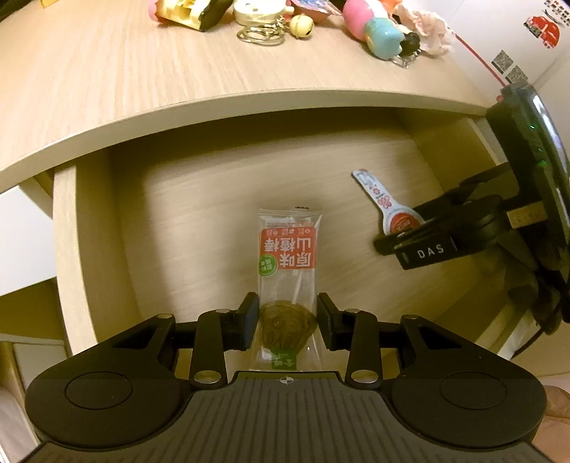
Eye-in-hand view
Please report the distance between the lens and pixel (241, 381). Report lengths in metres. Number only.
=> 0.061
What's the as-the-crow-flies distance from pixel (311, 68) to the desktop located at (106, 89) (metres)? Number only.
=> 0.116
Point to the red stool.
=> not in view
